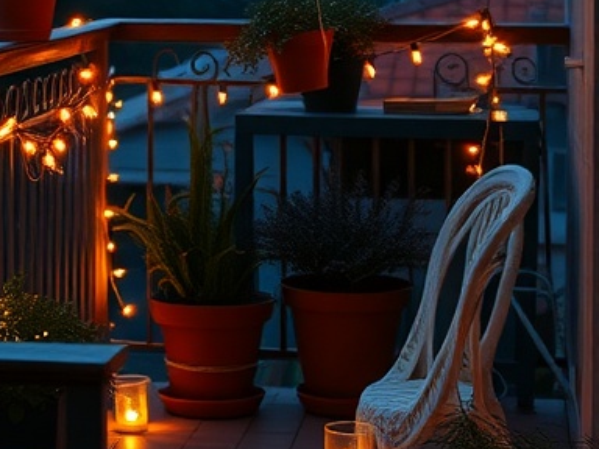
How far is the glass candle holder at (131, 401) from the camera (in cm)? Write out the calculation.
Edge pixels: (131, 375), (131, 434)
Physical size ≈ 16.8 cm
Size in pixels = 434 - 375 = 59 px
Focal length ≈ 1700 px
Distance from the camera = focal length * physical size / size in pixels = 1700 * 16.8 / 59 = 484.1 cm
